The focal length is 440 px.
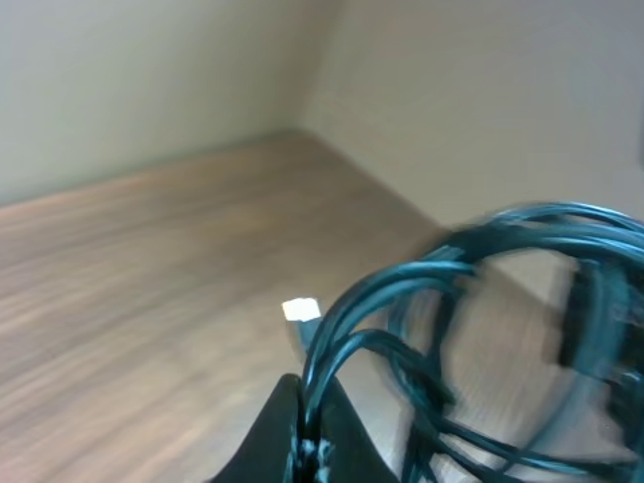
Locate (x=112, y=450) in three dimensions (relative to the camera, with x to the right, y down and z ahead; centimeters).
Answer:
(-19.0, 18.9, 38.6)

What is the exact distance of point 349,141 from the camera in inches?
37.89

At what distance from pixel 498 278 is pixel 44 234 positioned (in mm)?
739

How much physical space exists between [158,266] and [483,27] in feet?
2.121

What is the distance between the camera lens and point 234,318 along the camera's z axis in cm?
54.0

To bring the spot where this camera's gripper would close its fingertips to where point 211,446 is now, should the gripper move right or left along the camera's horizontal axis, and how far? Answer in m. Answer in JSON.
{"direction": "left", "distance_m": 0.105}

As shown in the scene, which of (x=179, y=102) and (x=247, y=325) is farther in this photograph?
(x=179, y=102)

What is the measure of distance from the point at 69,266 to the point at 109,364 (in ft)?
0.473

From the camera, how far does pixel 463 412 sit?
56.1 cm

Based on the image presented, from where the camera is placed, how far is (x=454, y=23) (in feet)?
2.485

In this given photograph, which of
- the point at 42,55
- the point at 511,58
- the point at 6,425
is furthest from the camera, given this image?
the point at 511,58

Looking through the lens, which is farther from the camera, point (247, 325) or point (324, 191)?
point (324, 191)

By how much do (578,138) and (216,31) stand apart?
59.4 cm

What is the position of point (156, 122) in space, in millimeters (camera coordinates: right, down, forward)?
(-258, -184, 668)

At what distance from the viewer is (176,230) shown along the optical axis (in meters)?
0.617

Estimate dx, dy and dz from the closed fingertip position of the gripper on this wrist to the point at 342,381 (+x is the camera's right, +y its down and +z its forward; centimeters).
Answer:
(2.8, 13.7, 43.6)

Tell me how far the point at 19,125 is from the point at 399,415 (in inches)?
22.56

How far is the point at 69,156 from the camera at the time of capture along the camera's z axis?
1.931 feet

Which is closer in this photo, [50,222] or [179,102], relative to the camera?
[50,222]

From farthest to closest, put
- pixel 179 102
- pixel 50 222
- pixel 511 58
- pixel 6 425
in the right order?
pixel 511 58 > pixel 179 102 > pixel 50 222 > pixel 6 425

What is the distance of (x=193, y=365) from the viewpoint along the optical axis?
47.5 centimetres

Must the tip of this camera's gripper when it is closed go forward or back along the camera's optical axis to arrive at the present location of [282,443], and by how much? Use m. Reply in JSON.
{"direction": "back", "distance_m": 0.032}

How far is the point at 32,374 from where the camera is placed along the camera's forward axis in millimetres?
408

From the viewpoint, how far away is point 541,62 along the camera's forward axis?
0.700 metres

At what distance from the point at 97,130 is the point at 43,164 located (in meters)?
0.083

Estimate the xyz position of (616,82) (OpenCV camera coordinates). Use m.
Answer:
(0.439, -0.238, 0.652)

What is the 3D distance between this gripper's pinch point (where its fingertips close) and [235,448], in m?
0.382
